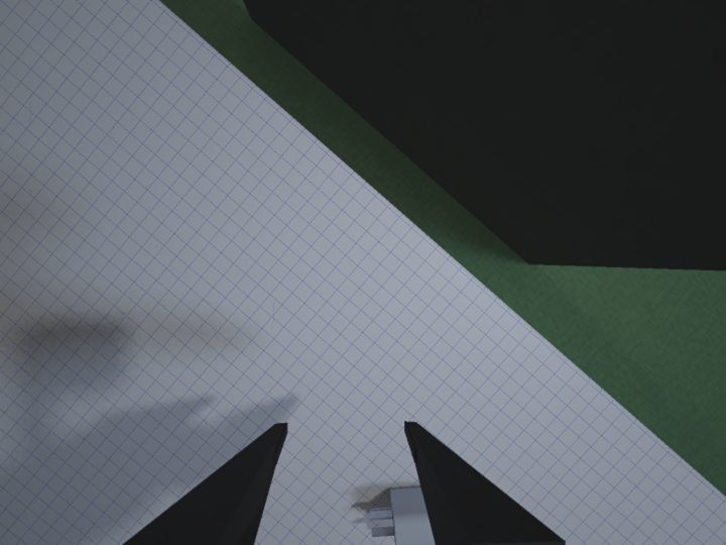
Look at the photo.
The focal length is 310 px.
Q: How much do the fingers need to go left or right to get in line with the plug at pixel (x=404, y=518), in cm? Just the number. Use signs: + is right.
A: 4.0
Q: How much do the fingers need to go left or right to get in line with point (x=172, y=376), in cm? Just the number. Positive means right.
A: -13.9
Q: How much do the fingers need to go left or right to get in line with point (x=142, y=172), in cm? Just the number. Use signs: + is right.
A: -15.9
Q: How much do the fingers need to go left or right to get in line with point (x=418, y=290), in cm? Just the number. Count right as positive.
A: 5.6
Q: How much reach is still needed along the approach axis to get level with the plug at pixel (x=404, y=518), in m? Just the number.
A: 0.078
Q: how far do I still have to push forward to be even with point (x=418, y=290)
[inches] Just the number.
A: 4.3
